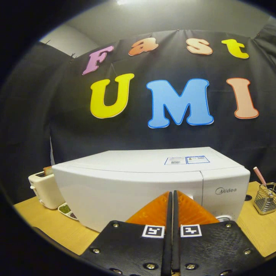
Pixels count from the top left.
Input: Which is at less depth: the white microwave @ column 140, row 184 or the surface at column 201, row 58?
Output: The white microwave @ column 140, row 184 sits closer.
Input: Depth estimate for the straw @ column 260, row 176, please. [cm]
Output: Somewhere near 22.6 cm.
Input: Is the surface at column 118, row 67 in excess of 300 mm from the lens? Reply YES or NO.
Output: YES
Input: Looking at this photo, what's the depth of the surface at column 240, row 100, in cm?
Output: The camera is 45.1 cm from the surface at column 240, row 100.
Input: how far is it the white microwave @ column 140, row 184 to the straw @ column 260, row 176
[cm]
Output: roughly 37.3 cm
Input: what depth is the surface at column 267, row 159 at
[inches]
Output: The surface at column 267, row 159 sits about 14.4 in away.
